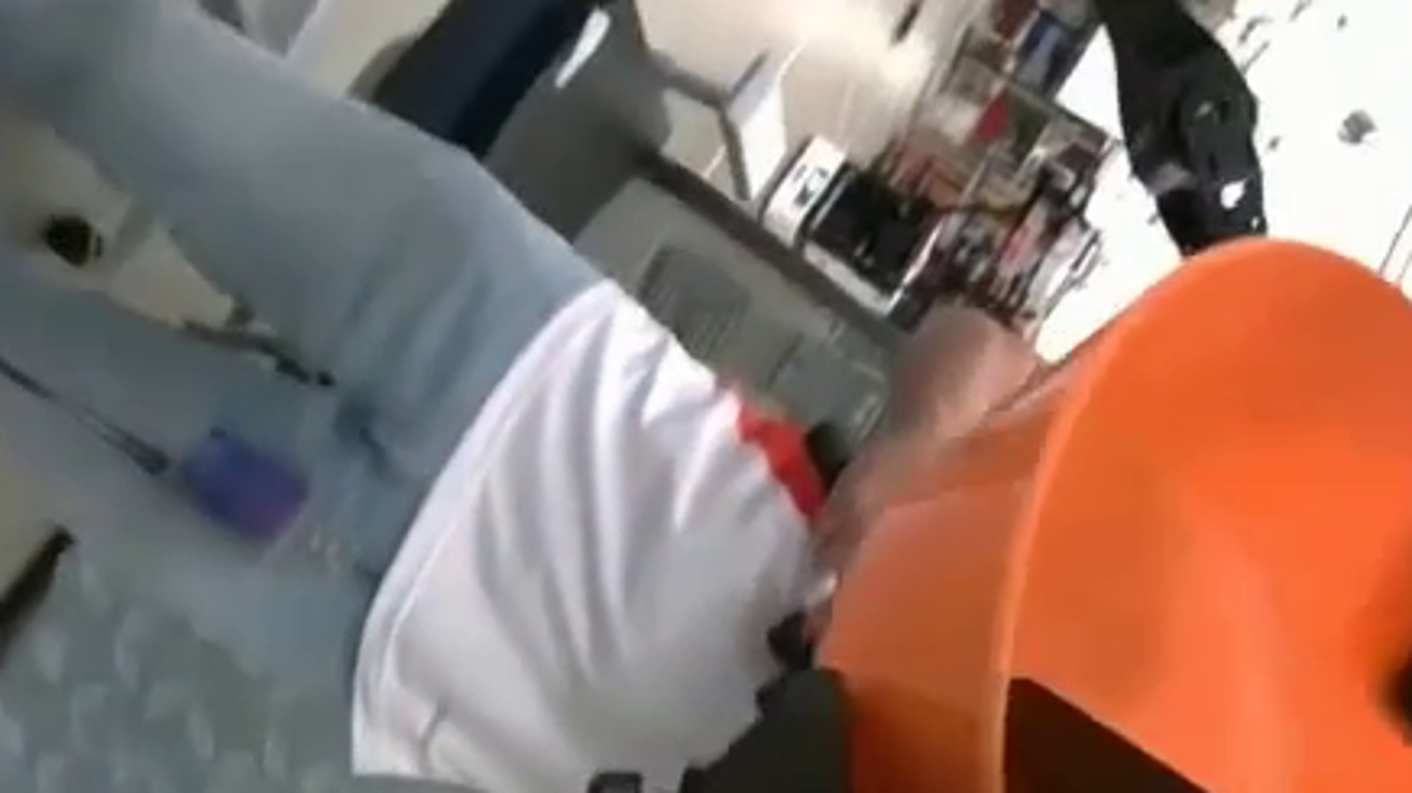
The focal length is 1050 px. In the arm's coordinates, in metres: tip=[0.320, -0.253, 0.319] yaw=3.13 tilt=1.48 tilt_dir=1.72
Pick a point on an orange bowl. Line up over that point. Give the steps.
Orange bowl: at (1254, 593)
Spot straight below the gripper: (837, 666)
Gap right in the picture ≈ 0.027 m
Gap up in the picture ≈ -0.060 m (measured in the arm's xy plane; from this camera angle, the point appears above the landing spot)
Picture right, in the arm's axes = (cos(yaw), sin(yaw)) = (cos(3.13), sin(3.13)) = (-1.000, 0.012)
Picture up, in the arm's axes = (-sin(yaw), cos(yaw)) = (-0.012, -1.000)
Move = gap right × picture right + gap up × picture up = 0.027 × (-1.000, 0.012) + (-0.060) × (-0.012, -1.000) = (-0.026, 0.060) m
New position = tip + move = (0.320, -0.253) + (-0.026, 0.060) = (0.294, -0.193) m
Distance to move = √((-0.026)² + 0.060²) = 0.065 m
Lined up to begin with (within 0.02 m)? 0.065 ≥ 0.02, so no
